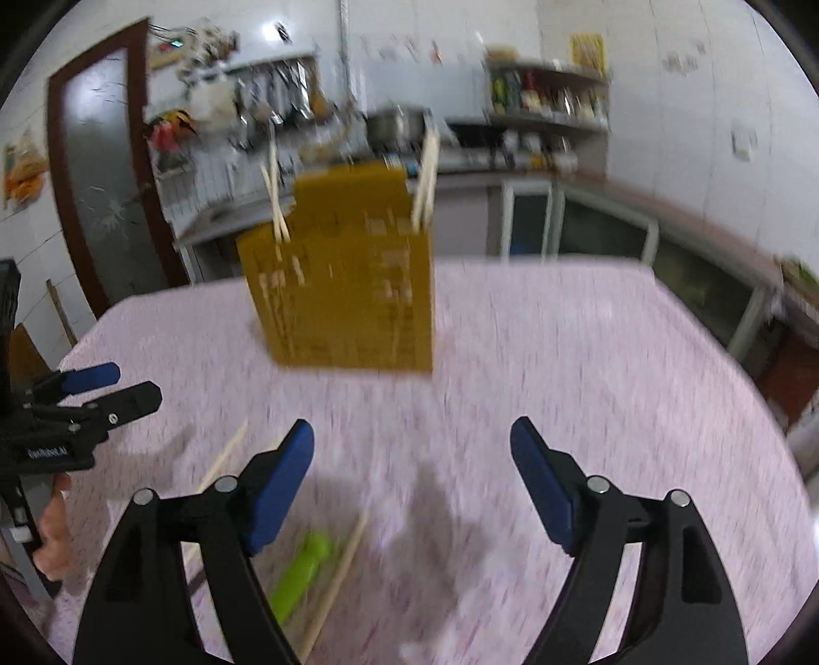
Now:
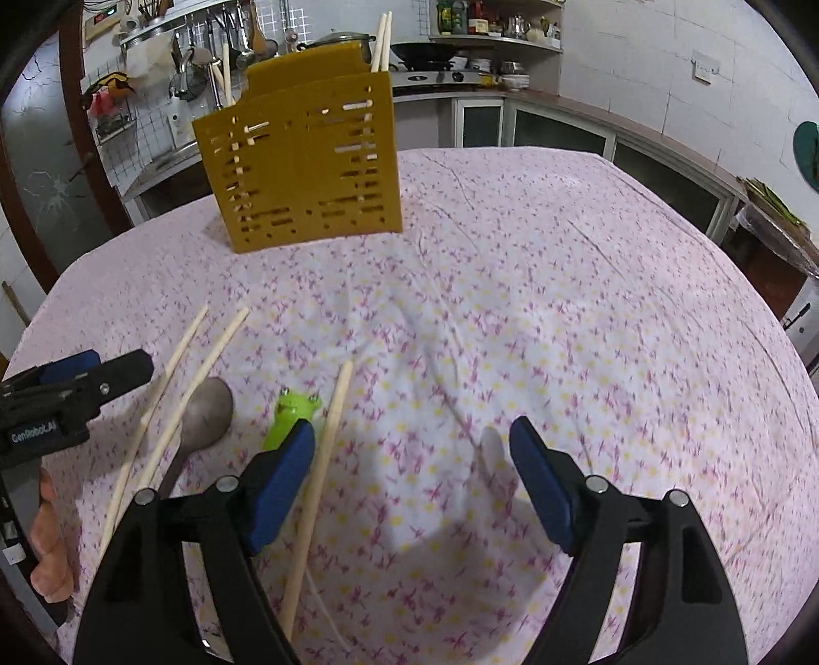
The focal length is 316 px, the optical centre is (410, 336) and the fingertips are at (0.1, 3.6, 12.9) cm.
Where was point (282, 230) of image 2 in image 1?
[320, 356]
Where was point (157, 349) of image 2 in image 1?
[198, 451]
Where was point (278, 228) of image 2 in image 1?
[316, 353]
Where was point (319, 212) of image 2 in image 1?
[355, 346]
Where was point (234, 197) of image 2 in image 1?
[277, 318]
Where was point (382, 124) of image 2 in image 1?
[419, 275]
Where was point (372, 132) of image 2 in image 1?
[409, 281]
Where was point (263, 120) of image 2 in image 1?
[306, 256]
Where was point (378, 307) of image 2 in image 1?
[397, 462]
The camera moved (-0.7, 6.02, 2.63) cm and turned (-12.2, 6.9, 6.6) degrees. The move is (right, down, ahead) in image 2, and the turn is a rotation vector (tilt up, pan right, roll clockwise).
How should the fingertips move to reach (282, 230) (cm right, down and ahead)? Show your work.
Same point in image 1: (320, 356)
Lens distortion: too large to triangulate
Estimated depth ≈ 23.5 cm
Right of the camera ≈ -10.5 cm
Down from the camera ≈ -8.7 cm
From the fingertips = (right, down, depth) - fingertips = (-10.5, -8.7, 23.5) - (0.1, 3.6, 12.9) = (-10.6, -12.3, 10.6) cm
Would closing now pinch that exact spot? no
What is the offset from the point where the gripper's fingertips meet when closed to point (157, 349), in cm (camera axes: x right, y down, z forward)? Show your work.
Same point in image 1: (198, 451)
Lens distortion: too large to triangulate
Estimated depth ≈ 17.5 cm
Right of the camera ≈ -18.5 cm
Down from the camera ≈ 1.0 cm
From the fingertips = (right, down, depth) - fingertips = (-18.5, 1.0, 17.5) - (0.1, 3.6, 12.9) = (-18.6, -2.6, 4.6) cm
Would closing now pinch that exact spot? no
